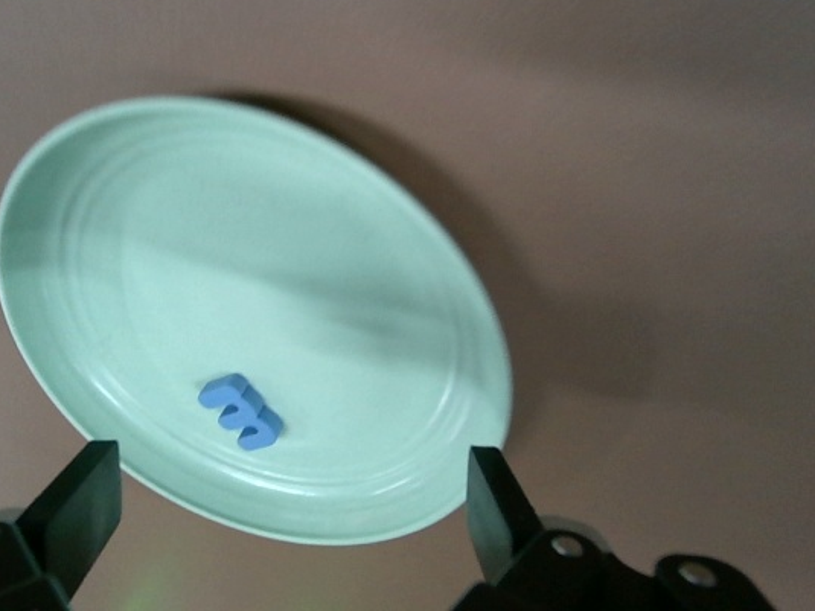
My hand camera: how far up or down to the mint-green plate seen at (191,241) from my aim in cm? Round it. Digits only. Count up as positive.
+6
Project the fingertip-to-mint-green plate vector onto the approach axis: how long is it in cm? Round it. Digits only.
7
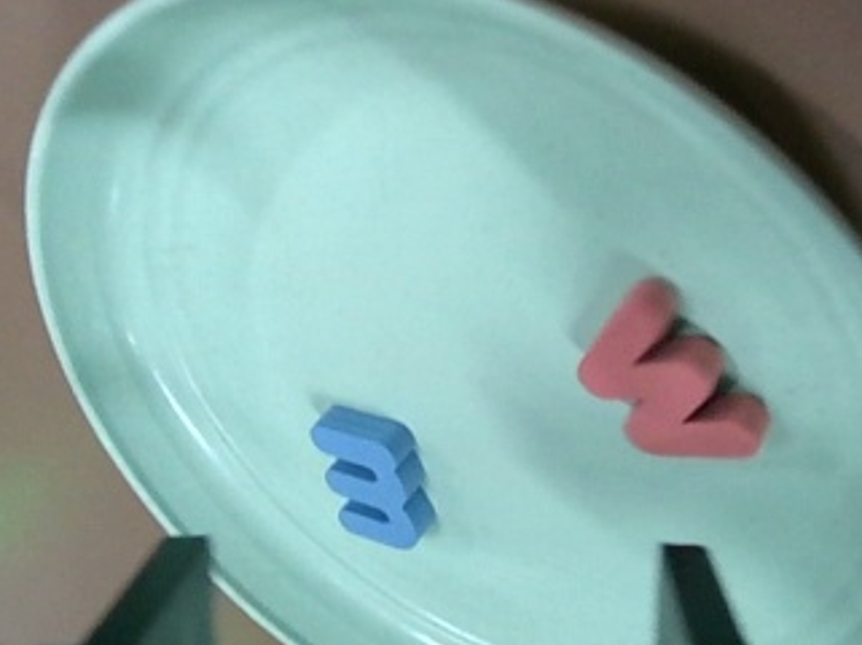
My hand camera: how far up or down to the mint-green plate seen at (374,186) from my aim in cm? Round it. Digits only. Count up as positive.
+7
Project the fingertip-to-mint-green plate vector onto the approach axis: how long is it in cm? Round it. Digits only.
5
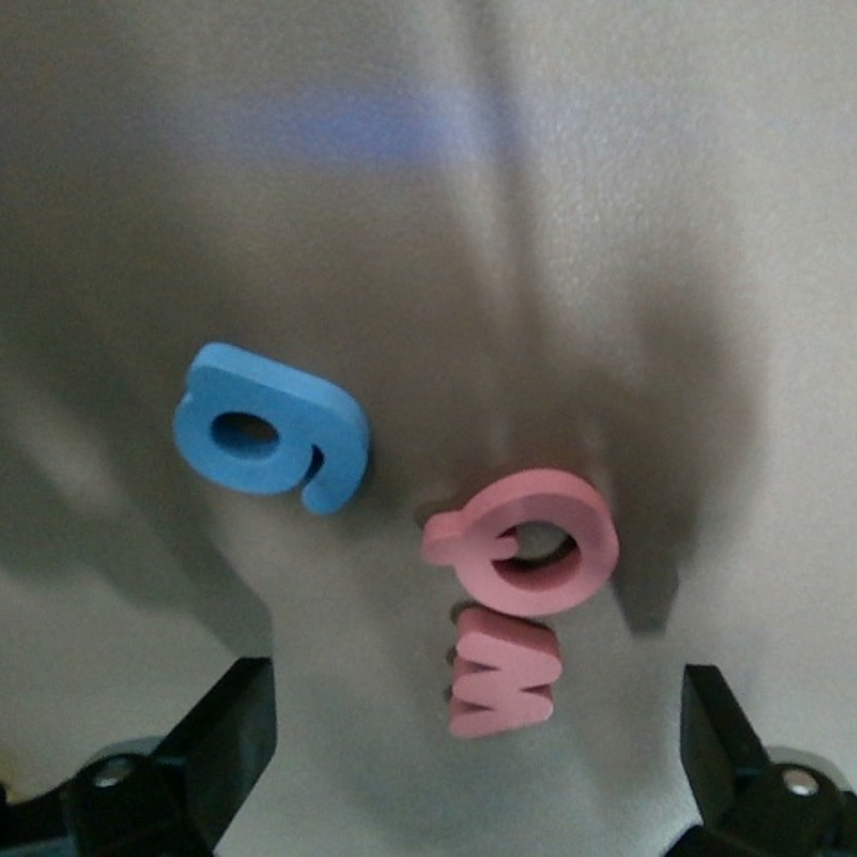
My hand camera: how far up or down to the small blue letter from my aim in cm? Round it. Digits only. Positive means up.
+7
